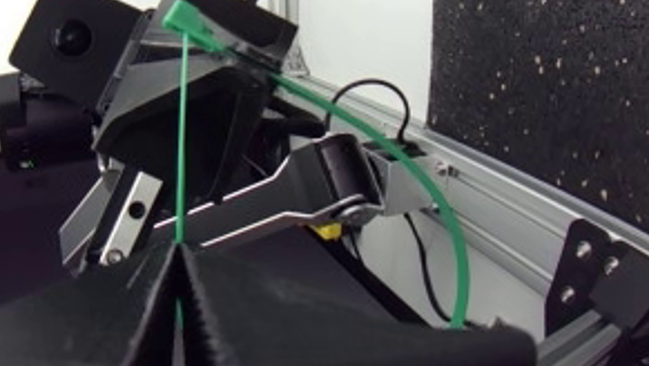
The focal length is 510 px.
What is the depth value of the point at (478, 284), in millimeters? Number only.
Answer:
524
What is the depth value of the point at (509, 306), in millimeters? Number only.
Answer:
483
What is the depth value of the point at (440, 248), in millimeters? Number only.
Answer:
575
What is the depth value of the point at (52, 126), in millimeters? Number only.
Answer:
228
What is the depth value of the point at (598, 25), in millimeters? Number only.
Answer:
332
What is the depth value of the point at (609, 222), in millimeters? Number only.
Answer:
347
